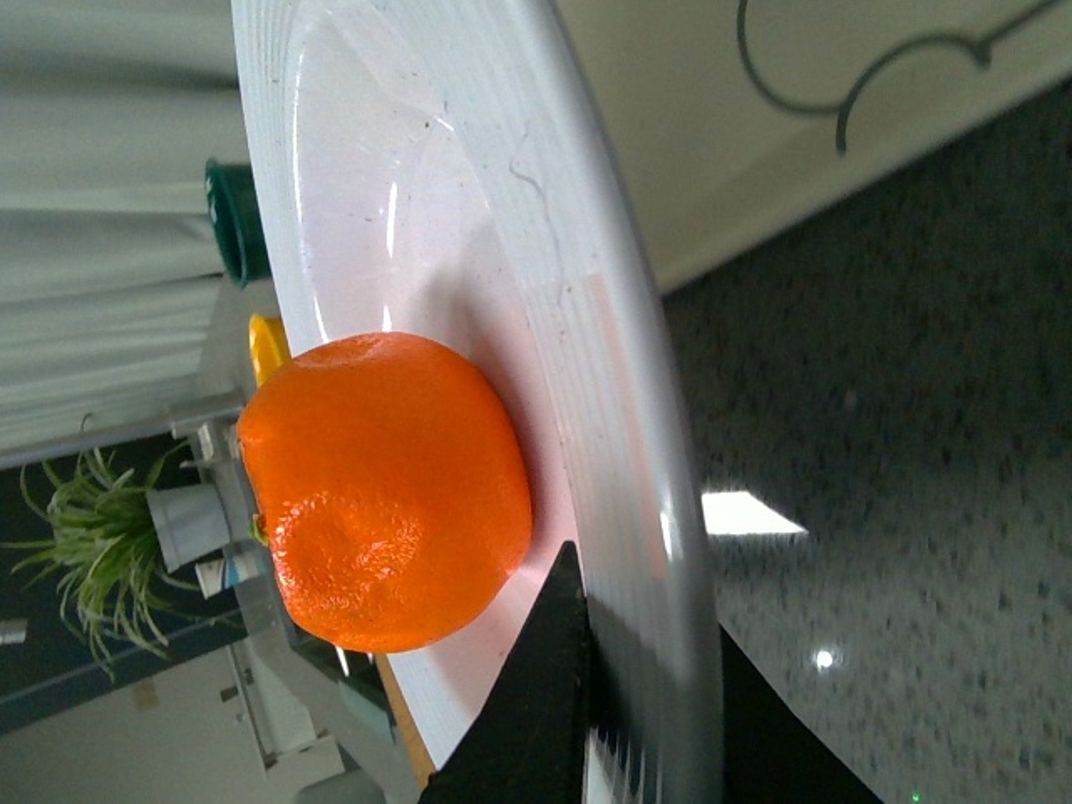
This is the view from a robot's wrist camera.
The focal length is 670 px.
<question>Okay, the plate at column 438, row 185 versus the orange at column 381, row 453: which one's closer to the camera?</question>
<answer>The orange</answer>
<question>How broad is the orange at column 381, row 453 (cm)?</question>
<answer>5.6 cm</answer>
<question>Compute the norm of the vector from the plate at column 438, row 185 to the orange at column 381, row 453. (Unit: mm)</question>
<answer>67 mm</answer>
